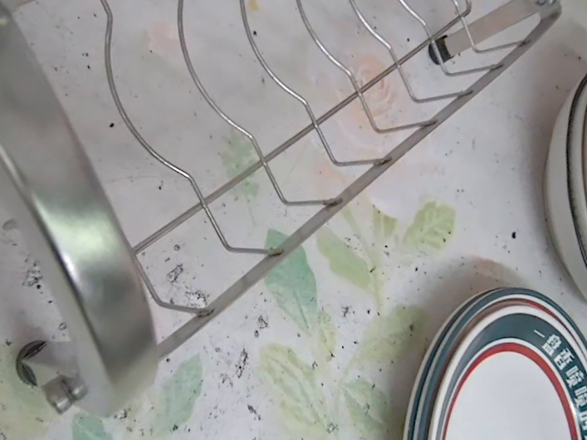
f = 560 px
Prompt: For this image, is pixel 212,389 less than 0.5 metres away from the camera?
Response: Yes

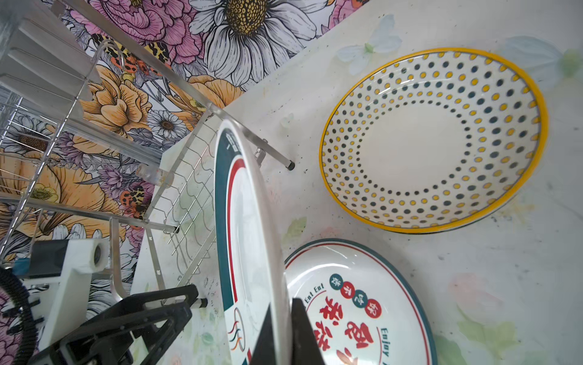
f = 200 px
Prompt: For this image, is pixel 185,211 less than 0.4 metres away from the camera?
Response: No

